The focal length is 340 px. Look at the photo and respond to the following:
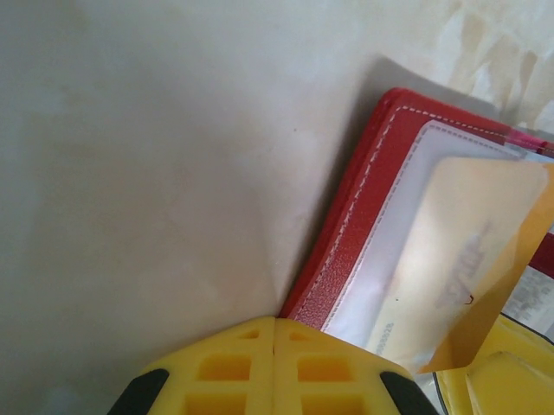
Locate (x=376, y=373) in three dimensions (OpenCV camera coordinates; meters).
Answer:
(0.019, 0.030, 0.063)

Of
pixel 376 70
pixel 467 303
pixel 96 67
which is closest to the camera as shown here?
pixel 96 67

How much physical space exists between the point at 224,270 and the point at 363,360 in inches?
1.32

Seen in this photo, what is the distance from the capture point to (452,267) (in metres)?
0.106

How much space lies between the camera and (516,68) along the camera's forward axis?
0.320ft

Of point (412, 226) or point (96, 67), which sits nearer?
point (96, 67)

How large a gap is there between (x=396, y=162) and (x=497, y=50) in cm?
4.6

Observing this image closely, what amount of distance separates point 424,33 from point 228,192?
0.053 m

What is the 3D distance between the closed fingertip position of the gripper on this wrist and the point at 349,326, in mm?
22

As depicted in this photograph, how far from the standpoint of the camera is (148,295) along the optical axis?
6.4cm

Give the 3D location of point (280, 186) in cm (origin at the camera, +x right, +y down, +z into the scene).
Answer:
(0.2, -0.5, 6.9)

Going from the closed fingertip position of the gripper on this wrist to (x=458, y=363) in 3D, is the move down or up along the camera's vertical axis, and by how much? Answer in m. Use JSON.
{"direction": "down", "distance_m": 0.026}

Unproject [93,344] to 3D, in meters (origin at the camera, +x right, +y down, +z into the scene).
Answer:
(-0.033, 0.025, 0.063)

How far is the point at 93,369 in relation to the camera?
0.217 feet

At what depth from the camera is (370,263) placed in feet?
0.288

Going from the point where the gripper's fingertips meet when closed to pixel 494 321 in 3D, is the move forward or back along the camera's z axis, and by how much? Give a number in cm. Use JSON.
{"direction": "forward", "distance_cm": 3.5}

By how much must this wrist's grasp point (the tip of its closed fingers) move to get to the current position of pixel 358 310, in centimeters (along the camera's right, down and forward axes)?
(2.4, -0.6, 0.2)

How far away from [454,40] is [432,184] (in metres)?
0.033

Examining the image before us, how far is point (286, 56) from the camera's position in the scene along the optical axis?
5.6 cm

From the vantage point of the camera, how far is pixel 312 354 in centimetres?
7.0

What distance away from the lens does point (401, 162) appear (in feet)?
0.250

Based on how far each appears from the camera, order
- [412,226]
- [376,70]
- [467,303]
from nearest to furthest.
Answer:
[376,70] < [412,226] < [467,303]

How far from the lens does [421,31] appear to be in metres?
0.070

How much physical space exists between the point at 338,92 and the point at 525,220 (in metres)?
0.087

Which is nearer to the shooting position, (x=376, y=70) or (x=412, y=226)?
(x=376, y=70)

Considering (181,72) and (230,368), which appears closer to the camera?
(181,72)
